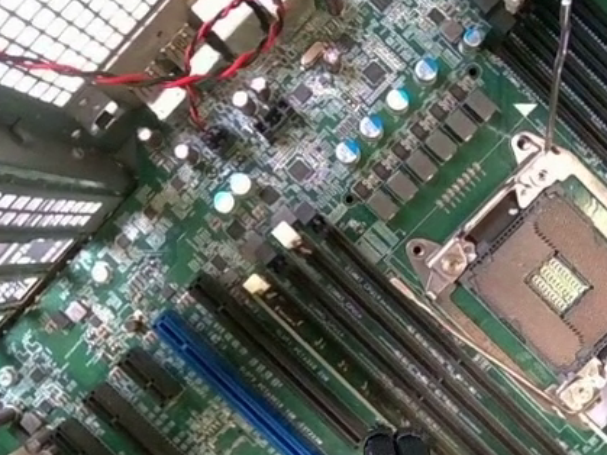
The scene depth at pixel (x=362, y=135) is 22.0 cm.
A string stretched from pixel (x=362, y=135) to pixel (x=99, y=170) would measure 9.7 cm.
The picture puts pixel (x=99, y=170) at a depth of 21.3 cm.
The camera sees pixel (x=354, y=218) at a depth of 22.0 cm.
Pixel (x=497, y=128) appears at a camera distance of 21.4 cm.
